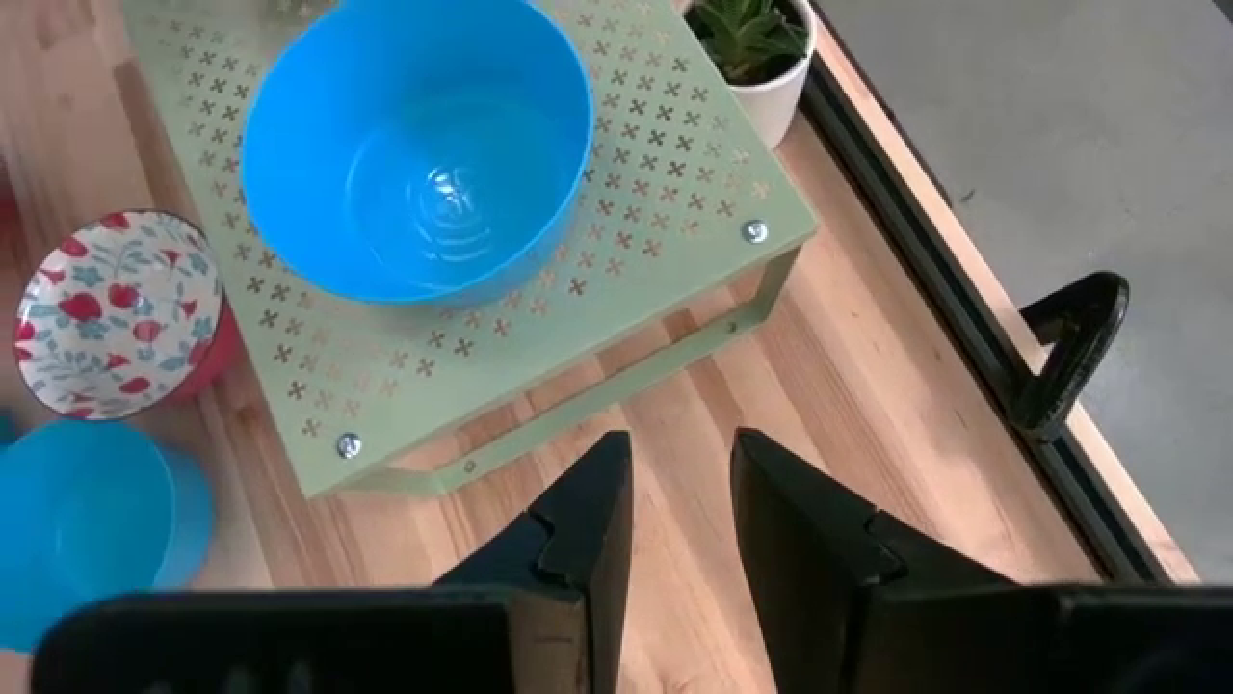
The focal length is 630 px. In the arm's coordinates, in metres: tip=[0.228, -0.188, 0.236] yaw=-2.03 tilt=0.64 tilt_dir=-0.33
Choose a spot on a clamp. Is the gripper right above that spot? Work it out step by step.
Clamp: pixel (1070, 338)
Spot straight below the gripper: (690, 507)
Gap right in the picture: about 0.199 m
Gap up in the picture: about 0.083 m
Picture right, in the arm's axes = (cos(yaw), sin(yaw)) = (cos(-2.03), sin(-2.03)) = (-0.443, -0.896)
Picture up, in the arm's axes = (-sin(yaw), cos(yaw)) = (0.896, -0.443)
Move = gap right * picture right + gap up * picture up = 0.199 * (-0.443, -0.896) + 0.083 * (0.896, -0.443) = (-0.014, -0.215) m
New position = tip + move = (0.228, -0.188) + (-0.014, -0.215) = (0.214, -0.403) m
Distance to move = sqrt((-0.014)^2 + (-0.215)^2) = 0.215 m
Lined up (within 0.02 m)? 0.215 >= 0.02, so no
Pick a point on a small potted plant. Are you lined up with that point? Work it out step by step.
Small potted plant: pixel (748, 39)
Spot straight below the gripper: (690, 507)
Gap right in the picture: about 0.037 m
Gap up in the picture: about 0.232 m
Picture right, in the arm's axes = (cos(yaw), sin(yaw)) = (cos(-2.03), sin(-2.03)) = (-0.443, -0.896)
Picture up, in the arm's axes = (-sin(yaw), cos(yaw)) = (0.896, -0.443)
Move = gap right * picture right + gap up * picture up = 0.037 * (-0.443, -0.896) + 0.232 * (0.896, -0.443) = (0.191, -0.136) m
New position = tip + move = (0.228, -0.188) + (0.191, -0.136) = (0.419, -0.324) m
Distance to move = sqrt(0.191^2 + (-0.136)^2) = 0.234 m
Lined up (within 0.02 m)? 0.234 >= 0.02, so no
